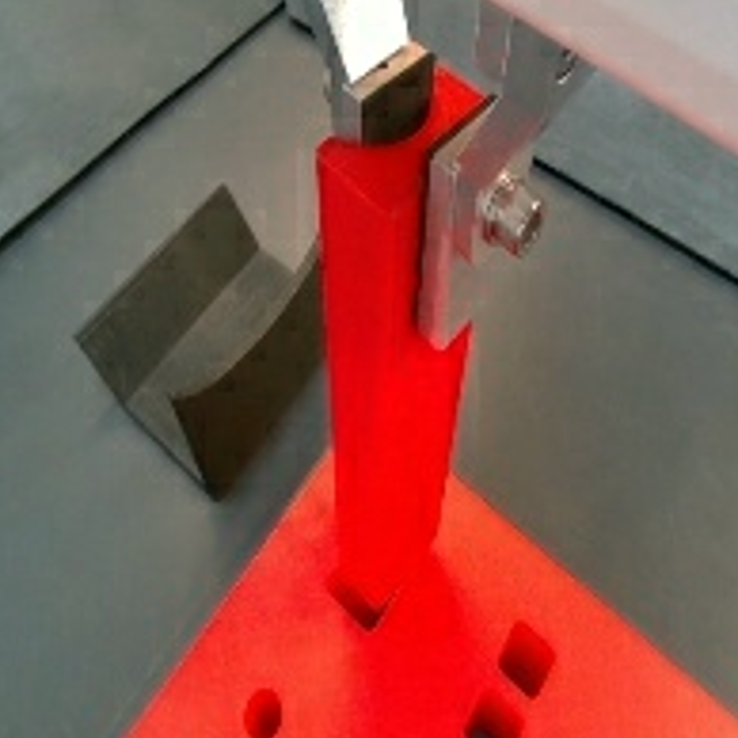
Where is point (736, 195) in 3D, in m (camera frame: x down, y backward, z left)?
(-0.083, -0.377, -0.234)

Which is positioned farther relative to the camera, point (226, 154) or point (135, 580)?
point (226, 154)

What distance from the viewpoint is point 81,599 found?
0.304 meters

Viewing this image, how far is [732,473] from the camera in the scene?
0.322 meters

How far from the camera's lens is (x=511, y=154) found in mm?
109

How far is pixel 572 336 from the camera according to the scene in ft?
1.208

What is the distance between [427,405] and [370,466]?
0.022 meters

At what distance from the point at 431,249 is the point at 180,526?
238 mm

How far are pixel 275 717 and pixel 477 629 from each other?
8.7 centimetres

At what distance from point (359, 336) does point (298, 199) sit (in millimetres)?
302

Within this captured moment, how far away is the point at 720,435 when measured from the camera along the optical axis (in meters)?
0.333

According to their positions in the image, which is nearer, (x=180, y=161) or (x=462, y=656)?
(x=462, y=656)

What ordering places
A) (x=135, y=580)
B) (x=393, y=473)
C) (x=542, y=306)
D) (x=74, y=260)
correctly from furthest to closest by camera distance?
(x=74, y=260), (x=542, y=306), (x=135, y=580), (x=393, y=473)

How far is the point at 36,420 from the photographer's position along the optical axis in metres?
0.355

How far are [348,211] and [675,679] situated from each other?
19.8cm

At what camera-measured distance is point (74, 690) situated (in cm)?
28.3

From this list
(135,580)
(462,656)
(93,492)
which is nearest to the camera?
(462,656)

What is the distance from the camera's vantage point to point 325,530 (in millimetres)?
263

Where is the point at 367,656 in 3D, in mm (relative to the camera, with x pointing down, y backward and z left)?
(87, -237, 1)

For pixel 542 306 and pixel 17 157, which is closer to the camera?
pixel 542 306

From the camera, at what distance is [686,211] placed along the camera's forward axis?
0.391 metres

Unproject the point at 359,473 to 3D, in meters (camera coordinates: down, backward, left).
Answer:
(0.024, -0.184, 0.003)

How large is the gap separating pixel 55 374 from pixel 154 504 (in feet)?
0.336
